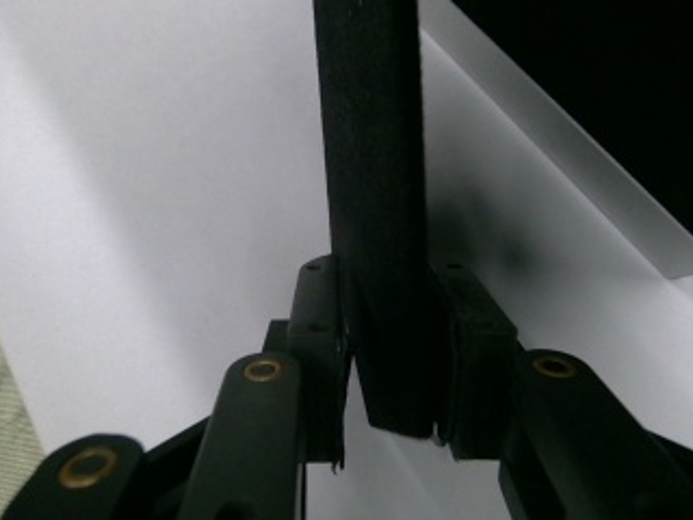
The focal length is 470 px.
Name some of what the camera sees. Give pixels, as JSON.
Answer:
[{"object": "black bar", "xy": [369, 163]}]

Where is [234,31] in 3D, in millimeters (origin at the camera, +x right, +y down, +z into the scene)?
(-37, -75, 153)

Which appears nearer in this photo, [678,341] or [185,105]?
[678,341]

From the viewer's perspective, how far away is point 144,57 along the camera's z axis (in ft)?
0.500

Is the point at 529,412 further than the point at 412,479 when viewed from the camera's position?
No

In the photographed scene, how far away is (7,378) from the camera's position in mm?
182

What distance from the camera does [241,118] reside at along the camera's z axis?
0.145m

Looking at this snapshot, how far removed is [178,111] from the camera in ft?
0.483

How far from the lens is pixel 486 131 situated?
5.42 inches

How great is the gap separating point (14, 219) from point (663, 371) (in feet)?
0.622

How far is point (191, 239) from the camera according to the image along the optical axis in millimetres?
138

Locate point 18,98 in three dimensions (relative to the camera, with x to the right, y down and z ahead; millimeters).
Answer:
(-108, -53, 152)

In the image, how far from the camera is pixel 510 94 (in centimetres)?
13.5

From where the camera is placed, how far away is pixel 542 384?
0.212ft

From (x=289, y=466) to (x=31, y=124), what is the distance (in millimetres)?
153

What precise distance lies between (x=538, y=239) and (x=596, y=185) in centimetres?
2.2

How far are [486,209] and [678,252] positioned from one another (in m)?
0.049

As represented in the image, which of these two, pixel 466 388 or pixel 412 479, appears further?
pixel 412 479
